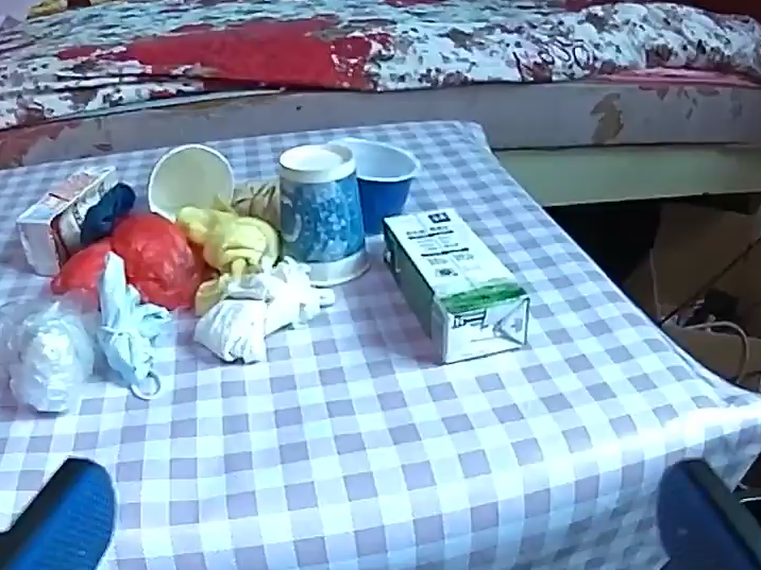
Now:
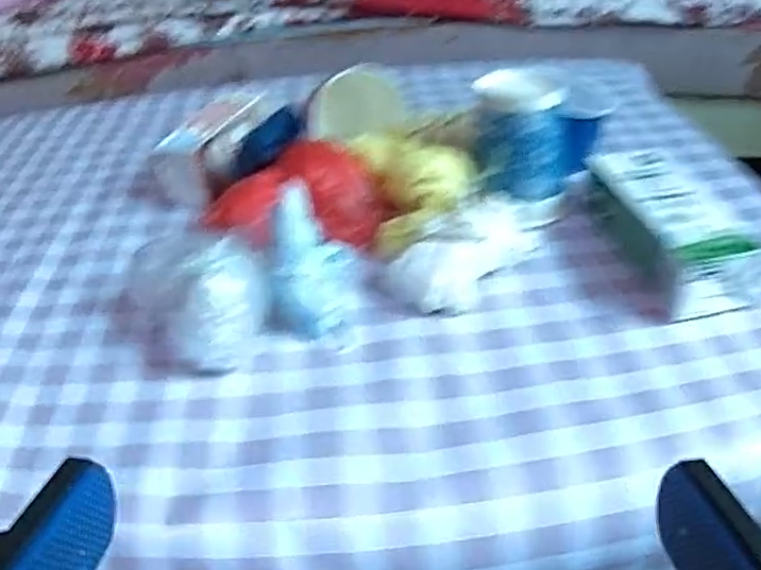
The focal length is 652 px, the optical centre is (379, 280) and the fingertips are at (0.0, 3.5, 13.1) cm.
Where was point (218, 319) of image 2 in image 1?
[51, 369]
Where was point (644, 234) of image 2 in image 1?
[423, 287]
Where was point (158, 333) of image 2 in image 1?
[9, 382]
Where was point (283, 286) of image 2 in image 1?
[105, 341]
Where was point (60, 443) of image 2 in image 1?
out of view
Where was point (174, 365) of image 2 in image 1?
[20, 408]
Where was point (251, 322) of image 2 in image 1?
[79, 372]
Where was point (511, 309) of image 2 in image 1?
[301, 357]
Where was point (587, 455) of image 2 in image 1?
[346, 479]
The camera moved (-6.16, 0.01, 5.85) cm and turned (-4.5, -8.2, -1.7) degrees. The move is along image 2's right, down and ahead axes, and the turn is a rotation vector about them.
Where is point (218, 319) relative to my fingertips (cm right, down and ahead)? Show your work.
Same point in image 1: (51, 369)
Lens distortion: too large to triangulate
Estimated depth: about 29.8 cm
Right of the camera: about -7.6 cm
Down from the camera: about 1.8 cm
Offset = (right, down, depth) - fingertips = (-7.6, 1.8, 29.8) - (0.0, 3.5, 13.1) = (-7.6, -1.7, 16.7) cm
Is that point where the fingertips would close? no
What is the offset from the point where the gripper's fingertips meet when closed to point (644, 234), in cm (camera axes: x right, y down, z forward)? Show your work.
Same point in image 1: (423, 287)
Lens distortion: too large to triangulate
Estimated depth: about 33.4 cm
Right of the camera: about 14.4 cm
Down from the camera: about -2.5 cm
Offset = (right, down, depth) - fingertips = (14.4, -2.5, 33.4) - (0.0, 3.5, 13.1) = (14.4, -6.0, 20.3) cm
Is that point where the fingertips would close? no
